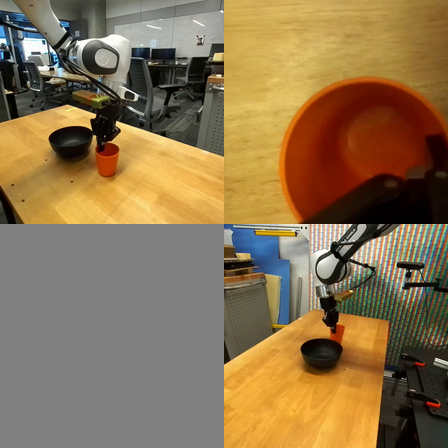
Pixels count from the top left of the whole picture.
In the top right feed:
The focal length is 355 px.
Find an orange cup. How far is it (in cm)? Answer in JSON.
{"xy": [368, 140], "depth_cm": 21.5}
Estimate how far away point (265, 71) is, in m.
0.231
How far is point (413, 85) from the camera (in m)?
0.232
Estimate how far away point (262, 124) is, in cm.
23.4
